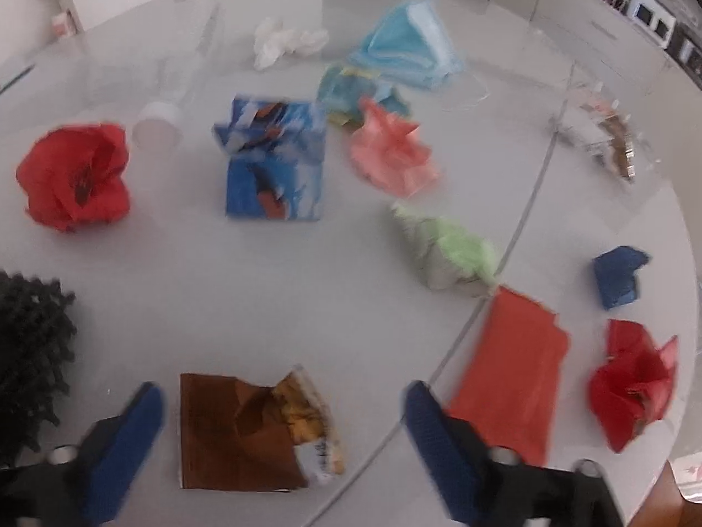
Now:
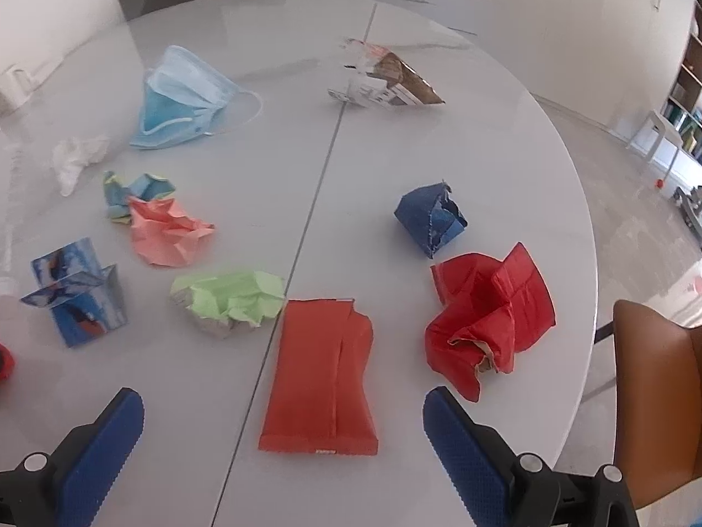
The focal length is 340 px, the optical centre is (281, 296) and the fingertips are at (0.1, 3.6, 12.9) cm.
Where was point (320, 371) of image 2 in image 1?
[522, 368]
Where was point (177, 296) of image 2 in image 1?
[406, 220]
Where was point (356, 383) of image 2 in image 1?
[548, 396]
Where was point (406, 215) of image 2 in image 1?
[611, 264]
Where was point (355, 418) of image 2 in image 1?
[539, 429]
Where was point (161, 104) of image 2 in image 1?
[404, 35]
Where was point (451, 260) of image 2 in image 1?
[625, 322]
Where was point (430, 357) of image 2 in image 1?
[593, 397]
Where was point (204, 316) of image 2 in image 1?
[447, 256]
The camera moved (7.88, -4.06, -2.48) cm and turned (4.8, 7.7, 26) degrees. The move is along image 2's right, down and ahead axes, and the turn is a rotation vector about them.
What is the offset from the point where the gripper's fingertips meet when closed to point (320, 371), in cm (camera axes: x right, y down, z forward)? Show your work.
In image 1: (522, 368)
Lens distortion: too large to triangulate
Depth by eye: about 15.8 cm
Right of the camera = (x - centre x) * depth / focal length = (320 - 281) * 15.8 / 340 = 1.8 cm
Down from the camera = (y - centre y) * depth / focal length = (371 - 296) * 15.8 / 340 = 3.5 cm
Offset = (right, down, depth) - fingertips = (1.8, 3.5, 15.8) - (0.1, 3.6, 12.9) = (1.7, -0.1, 2.9) cm
Between the fingers? no
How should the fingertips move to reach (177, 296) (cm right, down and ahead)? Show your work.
In image 1: (406, 220)
Lens distortion: small
Without the rotation = (406, 220) rotated by (-4.8, -7.7, -26) degrees = (319, 216)
Disparity in x = 319 - 177 = 142 px
Pixels from centre = 319 - 281 = 38 px
Depth = (focal length * move right - pixels from centre * move ahead) / disparity = (340 * 7.88 - 38 * (-2.48)) / 142 = (2679.2 - (-94.24)) / 142 = 2773.44 / 142 = 19.5 cm
Right of the camera: about -6.2 cm
Down from the camera: about 0.0 cm
Offset = (right, down, depth) - fingertips = (-6.2, 0.0, 19.5) - (0.1, 3.6, 12.9) = (-6.3, -3.6, 6.6) cm
Between the fingers? no
